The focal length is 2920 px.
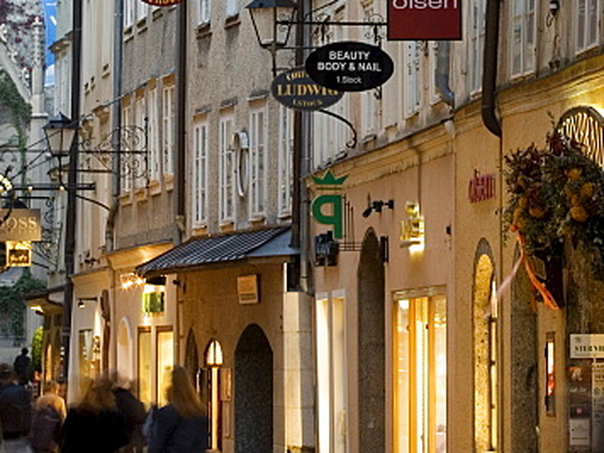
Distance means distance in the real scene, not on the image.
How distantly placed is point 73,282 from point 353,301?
24.3m

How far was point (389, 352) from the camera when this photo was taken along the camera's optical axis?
111 feet

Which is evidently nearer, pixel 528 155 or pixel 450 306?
pixel 528 155

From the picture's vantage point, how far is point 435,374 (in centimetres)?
3127

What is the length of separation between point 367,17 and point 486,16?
271 inches

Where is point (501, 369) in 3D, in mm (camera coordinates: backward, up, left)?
(-27450, -1340, -1875)

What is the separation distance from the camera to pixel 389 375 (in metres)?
33.9

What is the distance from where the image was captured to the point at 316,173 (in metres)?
36.8

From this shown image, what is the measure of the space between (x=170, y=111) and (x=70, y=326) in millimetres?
12560

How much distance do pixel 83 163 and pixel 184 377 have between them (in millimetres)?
39377

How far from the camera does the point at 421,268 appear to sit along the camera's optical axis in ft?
103

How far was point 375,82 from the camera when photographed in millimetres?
28711

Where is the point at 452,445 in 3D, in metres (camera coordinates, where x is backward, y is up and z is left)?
(-29.55, -2.21, -1.52)

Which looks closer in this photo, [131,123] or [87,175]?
[131,123]

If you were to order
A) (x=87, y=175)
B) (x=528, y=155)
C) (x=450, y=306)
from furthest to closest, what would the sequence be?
(x=87, y=175) > (x=450, y=306) > (x=528, y=155)

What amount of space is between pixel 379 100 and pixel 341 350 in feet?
11.4

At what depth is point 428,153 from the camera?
31029 mm

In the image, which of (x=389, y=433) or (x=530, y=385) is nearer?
(x=530, y=385)

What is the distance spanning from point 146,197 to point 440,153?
2027 cm

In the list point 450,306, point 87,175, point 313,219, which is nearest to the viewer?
point 450,306

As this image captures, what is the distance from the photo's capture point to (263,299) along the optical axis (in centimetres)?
3988

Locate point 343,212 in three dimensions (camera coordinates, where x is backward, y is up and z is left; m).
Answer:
(-35.76, 0.17, -0.51)

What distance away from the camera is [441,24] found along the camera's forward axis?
27307 mm
